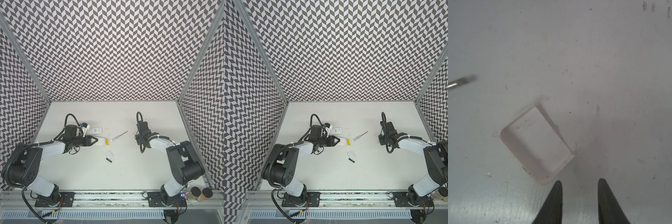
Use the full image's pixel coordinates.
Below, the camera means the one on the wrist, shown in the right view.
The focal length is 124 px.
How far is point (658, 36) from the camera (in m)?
0.140
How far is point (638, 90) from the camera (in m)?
0.130
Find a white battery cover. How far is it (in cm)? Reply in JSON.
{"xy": [537, 143], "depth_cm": 10.9}
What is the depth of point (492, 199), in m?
0.101
